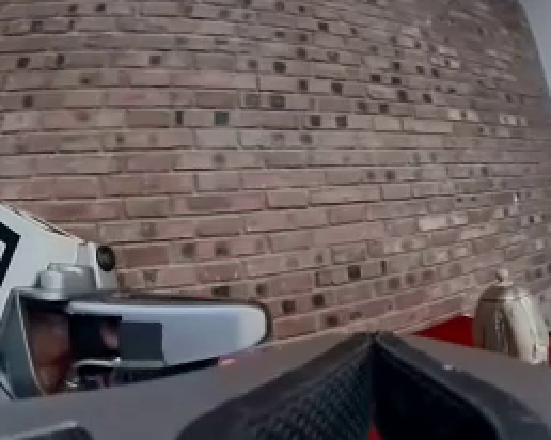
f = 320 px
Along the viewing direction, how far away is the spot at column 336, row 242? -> around 91.9 centimetres
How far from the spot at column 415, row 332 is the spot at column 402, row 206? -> around 41.2 centimetres
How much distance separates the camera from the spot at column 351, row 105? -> around 96.7 centimetres
